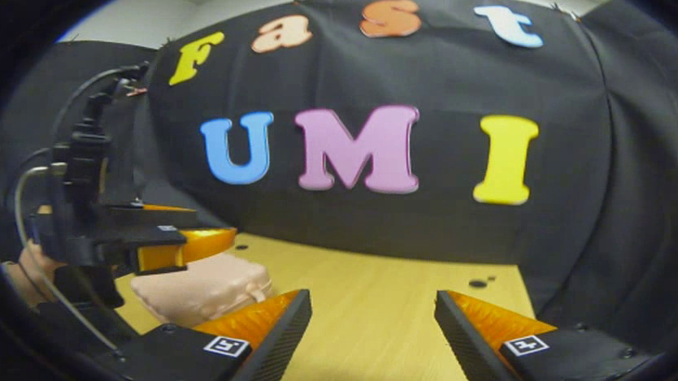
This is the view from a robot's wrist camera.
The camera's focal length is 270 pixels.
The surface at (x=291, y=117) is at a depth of 81 cm.
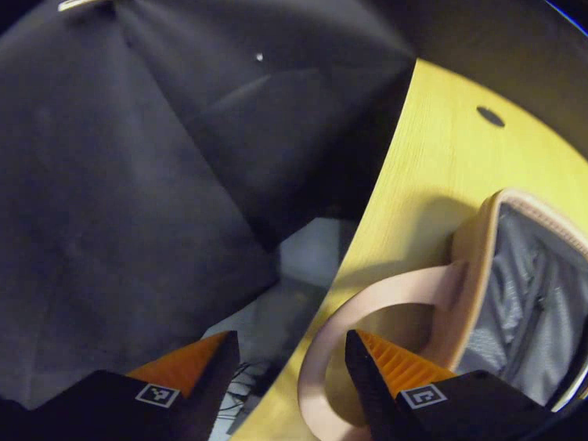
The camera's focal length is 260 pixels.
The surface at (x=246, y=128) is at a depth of 41 cm.
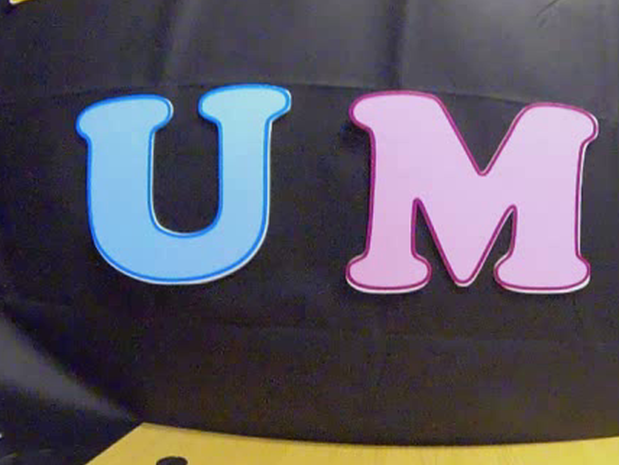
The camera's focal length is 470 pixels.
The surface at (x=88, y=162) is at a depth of 69 cm.
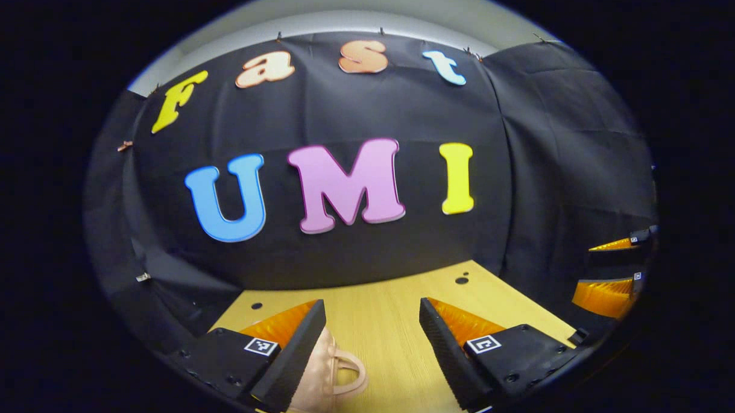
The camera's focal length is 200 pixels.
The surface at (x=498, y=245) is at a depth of 78 cm.
